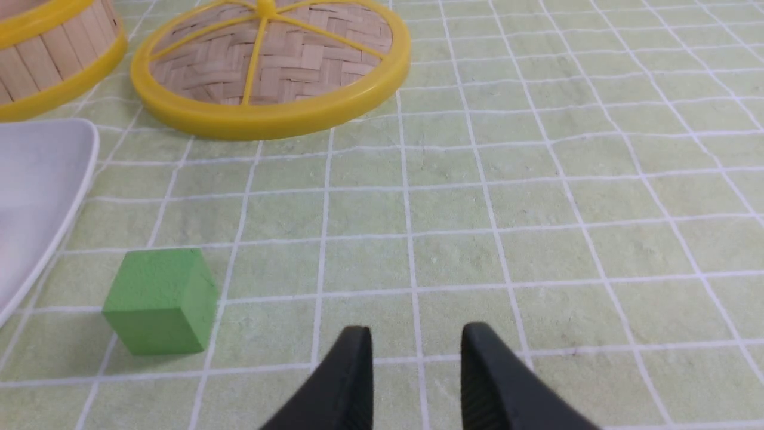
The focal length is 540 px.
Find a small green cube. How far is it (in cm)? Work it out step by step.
Position in the image: (160, 300)
Endpoints: (103, 303), (218, 300)
Apparent size = √((218 - 103)² + (303 - 300)²) = 115 px
Actual size ≈ 5.2 cm
Distance from the camera = focal length · actual size / apparent size = 540 · 5.2 / 115 = 24.4 cm
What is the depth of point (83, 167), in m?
0.324
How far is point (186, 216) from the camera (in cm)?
32.0
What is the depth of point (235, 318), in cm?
26.5
